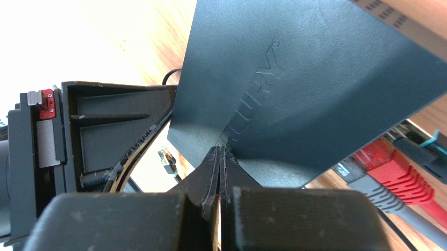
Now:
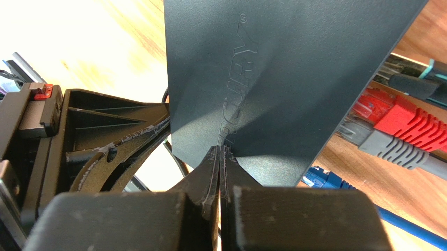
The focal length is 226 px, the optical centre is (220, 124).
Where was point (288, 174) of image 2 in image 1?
hidden
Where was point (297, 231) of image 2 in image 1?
on the gripper
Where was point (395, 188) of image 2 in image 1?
hidden
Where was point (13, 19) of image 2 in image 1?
[54, 60]
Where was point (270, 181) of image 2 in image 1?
hidden
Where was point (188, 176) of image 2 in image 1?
on the gripper
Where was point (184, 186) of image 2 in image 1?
on the gripper
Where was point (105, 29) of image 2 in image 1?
[129, 81]
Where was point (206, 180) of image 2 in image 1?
on the gripper
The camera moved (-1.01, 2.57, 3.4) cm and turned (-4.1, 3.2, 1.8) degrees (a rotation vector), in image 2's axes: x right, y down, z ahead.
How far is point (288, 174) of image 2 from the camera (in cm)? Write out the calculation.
Match in image 1: hidden, so can't triangulate
Depth: about 12.1 cm
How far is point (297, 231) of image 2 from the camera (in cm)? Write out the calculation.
Match in image 1: it moves with the camera, so can't triangulate
Depth: about 3.0 cm
